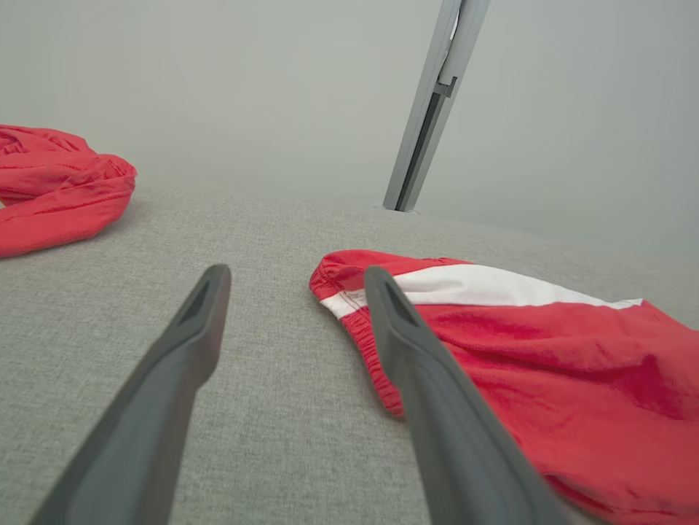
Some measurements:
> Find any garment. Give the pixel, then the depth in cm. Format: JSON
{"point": [572, 364], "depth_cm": 22}
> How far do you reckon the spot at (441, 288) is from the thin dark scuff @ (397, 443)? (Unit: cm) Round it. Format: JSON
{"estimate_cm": null}
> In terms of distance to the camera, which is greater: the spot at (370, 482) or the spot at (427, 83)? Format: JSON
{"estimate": "spot at (427, 83)"}
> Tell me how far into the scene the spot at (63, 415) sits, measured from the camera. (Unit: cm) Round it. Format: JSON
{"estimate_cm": 16}
